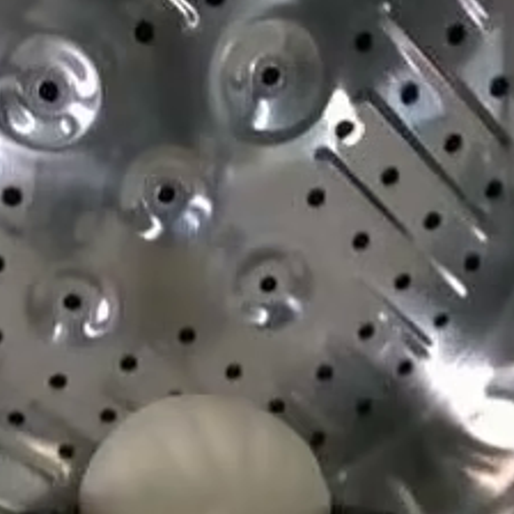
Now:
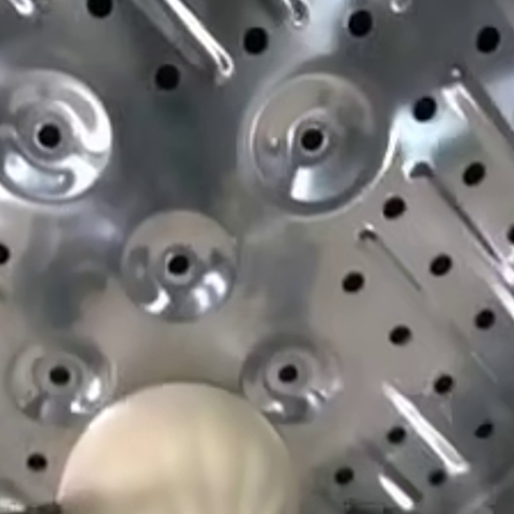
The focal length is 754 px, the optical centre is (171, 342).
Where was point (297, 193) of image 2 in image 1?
[260, 124]
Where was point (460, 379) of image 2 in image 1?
[415, 276]
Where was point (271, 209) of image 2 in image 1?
[241, 139]
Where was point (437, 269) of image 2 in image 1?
[386, 180]
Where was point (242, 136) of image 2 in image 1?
[211, 78]
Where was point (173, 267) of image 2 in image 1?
[162, 197]
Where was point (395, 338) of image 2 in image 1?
[357, 244]
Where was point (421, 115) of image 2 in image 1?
[360, 47]
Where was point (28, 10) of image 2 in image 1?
out of view
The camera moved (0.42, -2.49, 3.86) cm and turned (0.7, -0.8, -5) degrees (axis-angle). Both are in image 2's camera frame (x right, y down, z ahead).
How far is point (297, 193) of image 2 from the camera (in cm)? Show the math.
Same point in image 1: (260, 124)
Lens distortion: small
With the camera's turn undone = (260, 124) rotated by (-0.7, 0.8, 5) degrees = (289, 143)
Shift in y = 143 − 193 = -50 px
Pixels from centre = 143 − 342 = -199 px
Depth = (focal length × move down − pixels from centre × move ahead) ÷ shift = (754 × (-2.49) − (-199) × 3.86) ÷ (-50) = (-1877.46 − (-768.14)) ÷ (-50) = -1109.32 ÷ (-50) = 22.2 cm
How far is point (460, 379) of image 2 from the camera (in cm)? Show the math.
Same point in image 1: (415, 276)
Lens distortion: small
With the camera's turn undone = (415, 276) rotated by (-0.7, 0.8, 5) degrees = (431, 307)
Shift in y = 307 − 379 = -72 px
Pixels from centre = 307 − 342 = -35 px
Depth = (focal length × move down − pixels from centre × move ahead) ÷ shift = (754 × (-2.49) − (-35) × 3.86) ÷ (-72) = (-1877.46 − (-135.1)) ÷ (-72) = -1742.36 ÷ (-72) = 24.2 cm
